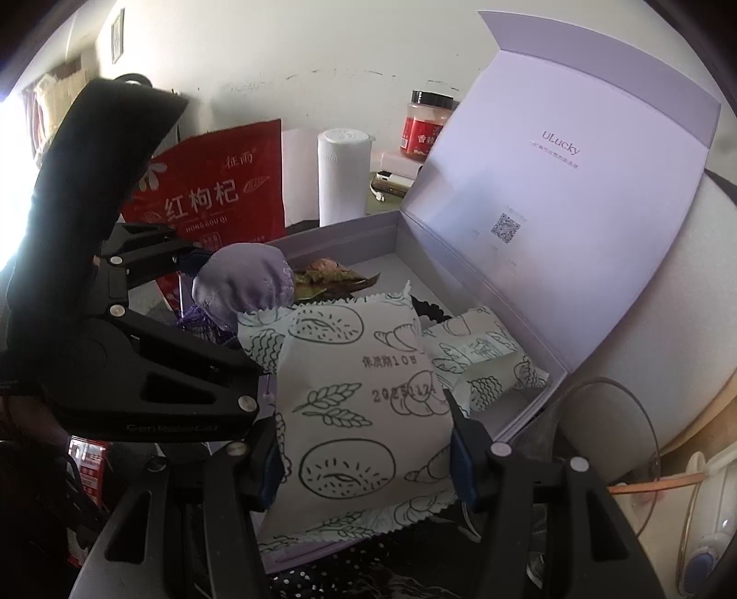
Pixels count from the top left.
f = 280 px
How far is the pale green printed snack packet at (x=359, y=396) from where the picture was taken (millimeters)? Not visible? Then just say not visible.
83 mm
